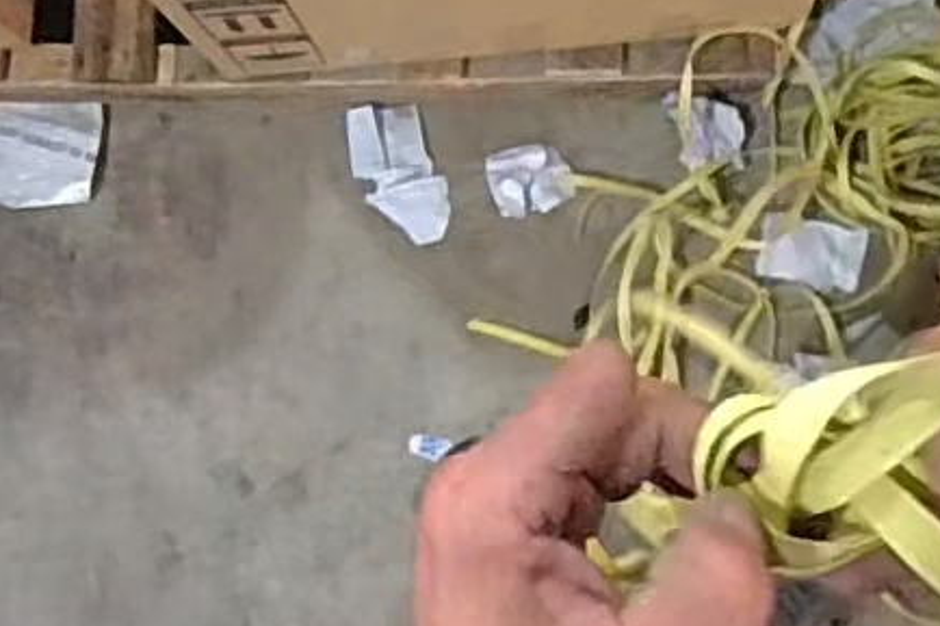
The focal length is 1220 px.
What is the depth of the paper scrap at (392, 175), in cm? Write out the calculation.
Edges: (370, 104), (425, 246)
Real size ≈ 17.4 cm
Size in pixels = sqrt((425 - 370)^2 + (246 - 104)^2) = 152 px
Depth = focal length * real size / size in pixels = 1220 * 17.4 / 152 = 139.7 cm
